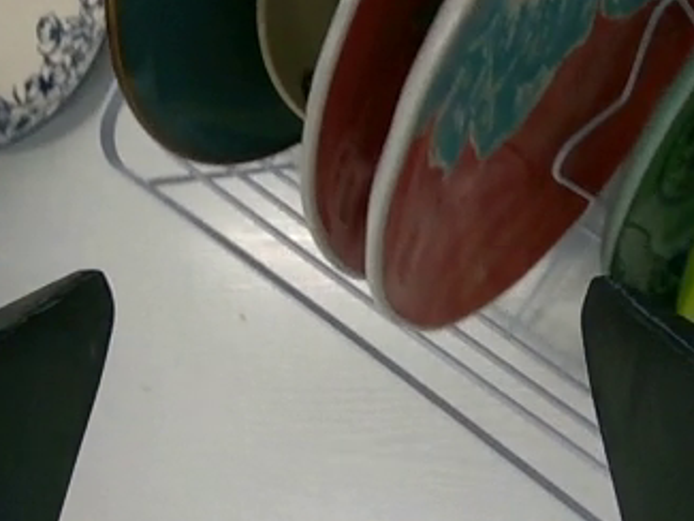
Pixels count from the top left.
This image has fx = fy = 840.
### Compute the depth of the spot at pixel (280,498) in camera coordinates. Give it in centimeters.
around 46 cm

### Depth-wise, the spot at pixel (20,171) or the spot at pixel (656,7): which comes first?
the spot at pixel (656,7)

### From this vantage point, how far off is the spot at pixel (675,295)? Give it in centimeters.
around 27 cm

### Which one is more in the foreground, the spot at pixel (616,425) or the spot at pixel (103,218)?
the spot at pixel (616,425)

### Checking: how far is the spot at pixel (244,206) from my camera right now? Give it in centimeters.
around 46 cm

